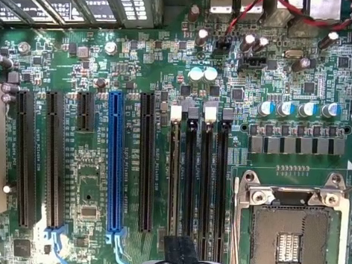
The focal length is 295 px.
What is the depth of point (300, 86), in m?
0.186
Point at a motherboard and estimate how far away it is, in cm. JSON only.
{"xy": [95, 76], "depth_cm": 19.1}
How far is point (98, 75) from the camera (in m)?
0.191
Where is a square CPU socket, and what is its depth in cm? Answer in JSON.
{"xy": [289, 241], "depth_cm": 19.3}
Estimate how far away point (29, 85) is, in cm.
19.3
